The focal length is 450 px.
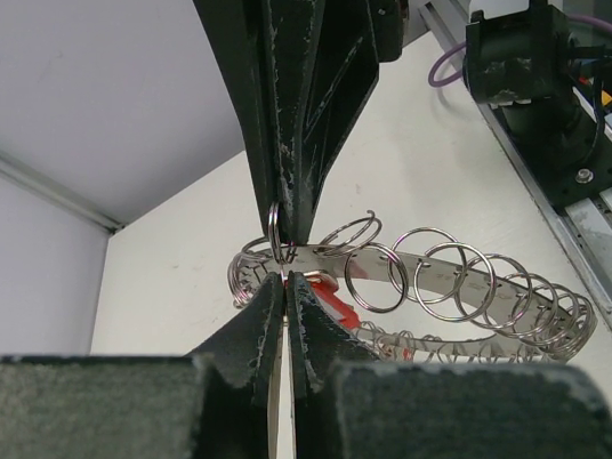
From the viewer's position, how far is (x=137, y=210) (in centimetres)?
92.2

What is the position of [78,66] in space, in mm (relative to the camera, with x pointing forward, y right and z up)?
(653, -342, 244)

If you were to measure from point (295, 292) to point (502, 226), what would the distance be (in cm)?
37.8

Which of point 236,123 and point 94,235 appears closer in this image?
point 236,123

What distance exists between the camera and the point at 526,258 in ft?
1.371

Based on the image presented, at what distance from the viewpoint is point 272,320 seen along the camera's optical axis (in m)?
0.101

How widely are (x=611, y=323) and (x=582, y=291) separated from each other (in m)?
0.031

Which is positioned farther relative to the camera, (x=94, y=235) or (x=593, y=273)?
(x=94, y=235)

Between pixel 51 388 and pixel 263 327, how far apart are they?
6.5 cm

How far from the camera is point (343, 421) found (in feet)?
0.107

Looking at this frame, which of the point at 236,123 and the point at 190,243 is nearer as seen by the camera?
the point at 190,243

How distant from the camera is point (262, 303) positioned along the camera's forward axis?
11.3 centimetres

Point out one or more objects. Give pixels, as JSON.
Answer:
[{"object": "keys", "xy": [336, 299]}]

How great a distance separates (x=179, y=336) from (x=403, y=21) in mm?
565

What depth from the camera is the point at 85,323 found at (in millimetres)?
774

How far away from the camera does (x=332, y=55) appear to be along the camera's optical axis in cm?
15.0

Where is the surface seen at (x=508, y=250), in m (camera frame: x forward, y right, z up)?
(0.431, 0.192, -0.020)

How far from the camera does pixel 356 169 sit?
59.1 centimetres
